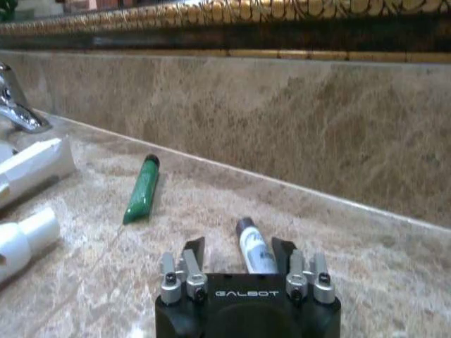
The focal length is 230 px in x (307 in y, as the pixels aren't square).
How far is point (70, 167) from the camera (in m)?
0.38
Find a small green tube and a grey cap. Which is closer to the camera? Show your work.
Small green tube: pixel (139, 203), depth ≈ 28.0 cm
Grey cap: pixel (246, 222), depth ≈ 24.0 cm
Compare the depths: 24.0 < 28.0
Closer to the camera: grey cap
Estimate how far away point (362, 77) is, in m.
0.24
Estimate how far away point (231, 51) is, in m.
0.30
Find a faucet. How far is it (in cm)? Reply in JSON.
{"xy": [15, 107], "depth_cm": 53.5}
